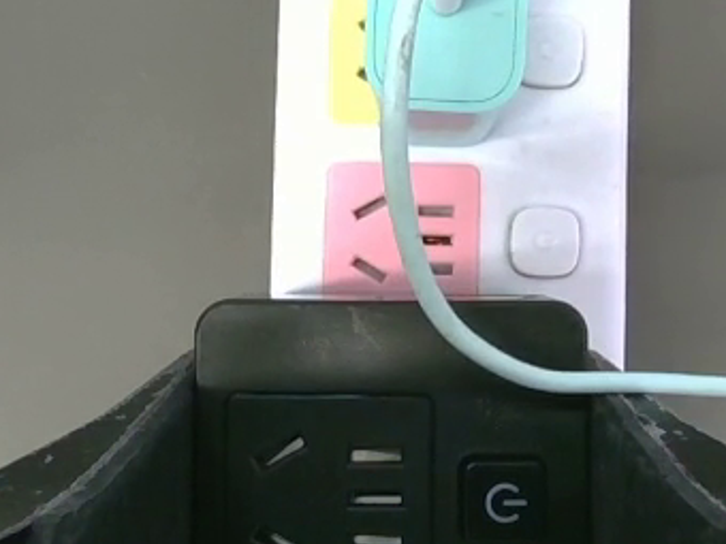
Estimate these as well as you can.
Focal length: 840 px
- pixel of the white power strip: [590, 124]
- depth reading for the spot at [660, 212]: 0.206 m.
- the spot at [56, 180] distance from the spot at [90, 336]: 0.040 m.
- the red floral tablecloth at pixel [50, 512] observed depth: Not found.
